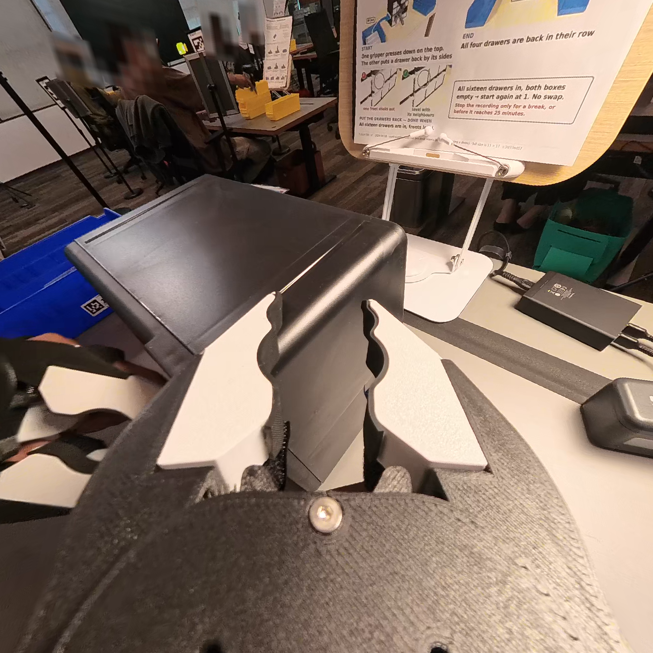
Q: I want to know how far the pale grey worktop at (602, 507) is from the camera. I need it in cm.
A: 24 centimetres
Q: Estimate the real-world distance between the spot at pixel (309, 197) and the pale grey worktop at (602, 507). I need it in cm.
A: 281 centimetres
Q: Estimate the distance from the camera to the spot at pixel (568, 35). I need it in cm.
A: 24 centimetres
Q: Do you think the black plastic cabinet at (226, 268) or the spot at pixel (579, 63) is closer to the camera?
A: the black plastic cabinet at (226, 268)
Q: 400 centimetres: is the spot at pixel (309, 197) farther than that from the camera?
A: no
